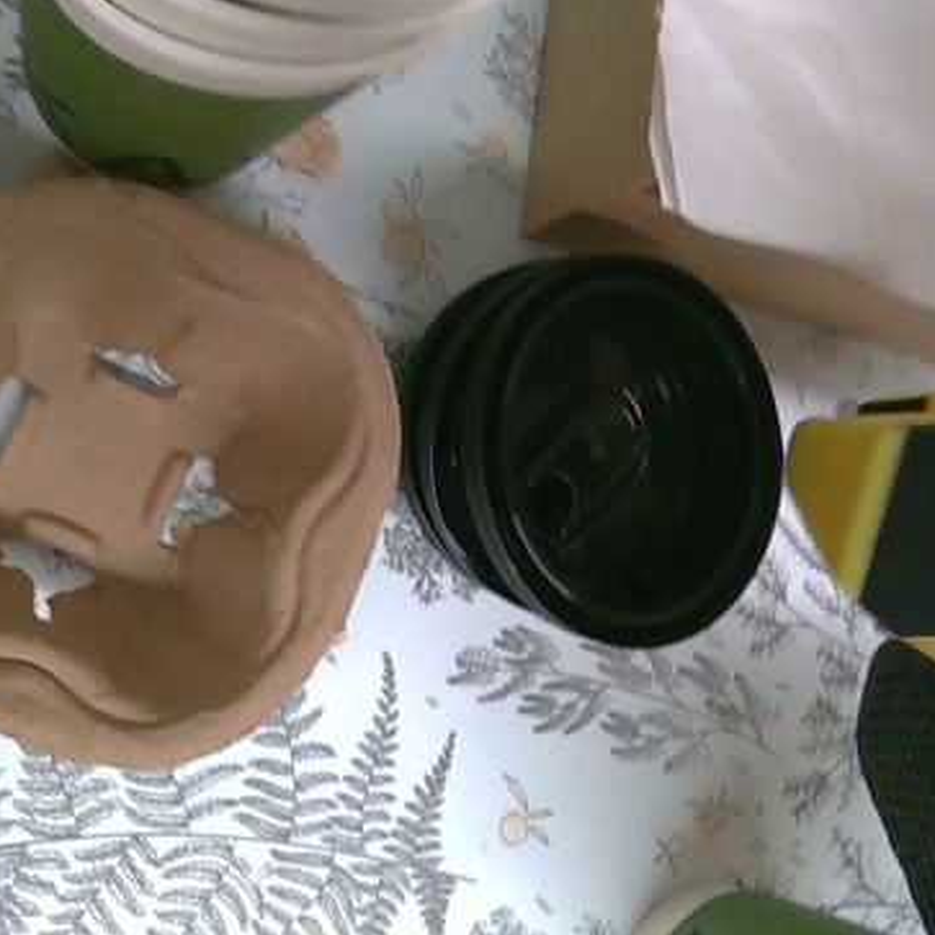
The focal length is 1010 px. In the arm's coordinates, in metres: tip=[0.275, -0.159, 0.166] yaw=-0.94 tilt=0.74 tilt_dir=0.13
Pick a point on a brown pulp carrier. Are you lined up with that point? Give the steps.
Brown pulp carrier: at (34, 454)
Going straight down, the gripper lands at: (107, 589)
Error right in the picture: about -0.016 m
Error up in the picture: about 0.030 m
Picture right, in the arm's axes = (cos(yaw), sin(yaw)) = (cos(-0.94), sin(-0.94)) = (0.590, -0.808)
Picture up, in the arm's axes = (-sin(yaw), cos(yaw)) = (0.808, 0.590)
Move = error right * picture right + error up * picture up = -0.016 * (0.590, -0.808) + 0.030 * (0.808, 0.590) = (0.015, 0.031) m
New position = tip + move = (0.275, -0.159) + (0.015, 0.031) = (0.290, -0.128) m
Length of the move = sqrt(0.015^2 + 0.031^2) = 0.034 m
Lined up (within 0.02 m)? 0.034 >= 0.02, so no
